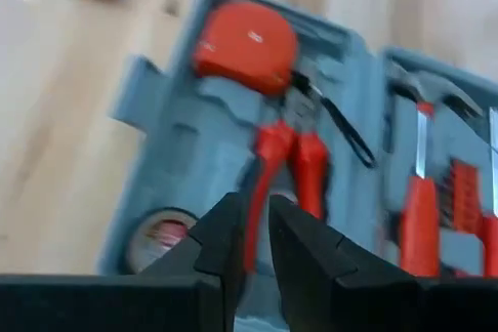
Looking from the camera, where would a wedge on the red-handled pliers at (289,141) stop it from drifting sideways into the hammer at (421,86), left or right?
Right
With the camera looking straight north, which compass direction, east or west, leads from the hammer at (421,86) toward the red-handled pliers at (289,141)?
West
